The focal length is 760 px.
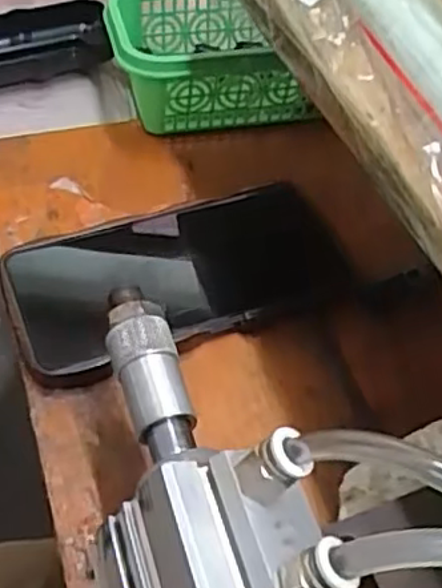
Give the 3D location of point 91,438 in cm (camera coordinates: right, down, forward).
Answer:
(-5.6, 6.1, 32.3)

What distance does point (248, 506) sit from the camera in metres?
0.217

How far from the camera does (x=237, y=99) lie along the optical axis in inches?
17.17

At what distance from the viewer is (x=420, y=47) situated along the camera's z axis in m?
0.269

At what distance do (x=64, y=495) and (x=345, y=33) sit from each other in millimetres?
214

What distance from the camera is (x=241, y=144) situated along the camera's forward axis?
45.2cm

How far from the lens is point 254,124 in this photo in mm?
459

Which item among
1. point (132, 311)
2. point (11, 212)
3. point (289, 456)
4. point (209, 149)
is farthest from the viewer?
point (209, 149)

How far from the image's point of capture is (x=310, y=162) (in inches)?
17.53

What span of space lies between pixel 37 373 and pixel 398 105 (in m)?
0.187

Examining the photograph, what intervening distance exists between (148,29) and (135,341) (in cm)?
27.2

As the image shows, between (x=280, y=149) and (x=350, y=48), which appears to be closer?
(x=350, y=48)

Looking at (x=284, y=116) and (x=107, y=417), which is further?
(x=284, y=116)

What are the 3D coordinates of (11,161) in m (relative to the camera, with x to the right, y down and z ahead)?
(-0.119, -0.075, 0.420)

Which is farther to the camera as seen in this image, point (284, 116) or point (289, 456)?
point (284, 116)

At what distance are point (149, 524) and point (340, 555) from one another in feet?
0.181

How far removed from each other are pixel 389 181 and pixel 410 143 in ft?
0.047

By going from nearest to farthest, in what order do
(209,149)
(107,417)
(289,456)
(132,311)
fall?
(289,456)
(132,311)
(107,417)
(209,149)

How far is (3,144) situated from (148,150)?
8.4cm

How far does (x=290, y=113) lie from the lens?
18.01 inches

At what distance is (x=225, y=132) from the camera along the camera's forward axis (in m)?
0.454

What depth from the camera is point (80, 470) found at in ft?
1.035

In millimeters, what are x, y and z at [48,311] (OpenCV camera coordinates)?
(-124, 12, 537)
